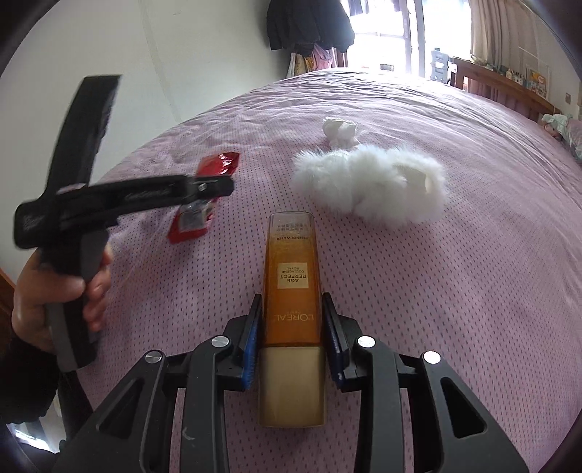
Between the amber bottle seen at (x=293, y=277) and the point at (x=262, y=402), how far is it? Use metres. Format: JSON

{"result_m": 0.061}

From the camera's point of view, which is nearer: the point at (x=146, y=244) or the point at (x=166, y=301)? Format: JSON

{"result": "point at (x=166, y=301)"}

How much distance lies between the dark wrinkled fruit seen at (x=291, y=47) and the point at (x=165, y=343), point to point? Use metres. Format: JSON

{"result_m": null}

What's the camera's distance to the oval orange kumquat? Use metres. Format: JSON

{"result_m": null}

